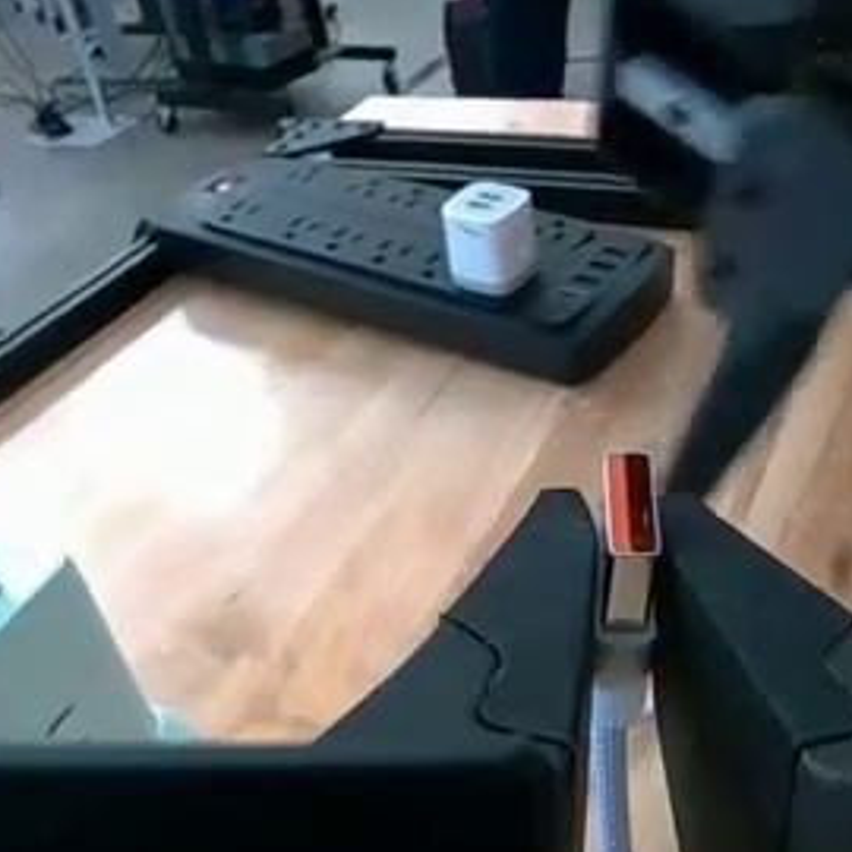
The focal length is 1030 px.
> Straight-line distance, the white adapter at [490, 213] to the black power strip at [313, 231]? Tell me briefly.
That's roughly 12.9 centimeters.
> Identify whichever of the black power strip and the white adapter at [490, 213] lies farther from the camera. Tell me briefly.
The black power strip is the farther one.
> What's the white adapter at [490, 213]'s width? Tell me briefly.
Approximately 4.1 centimeters.
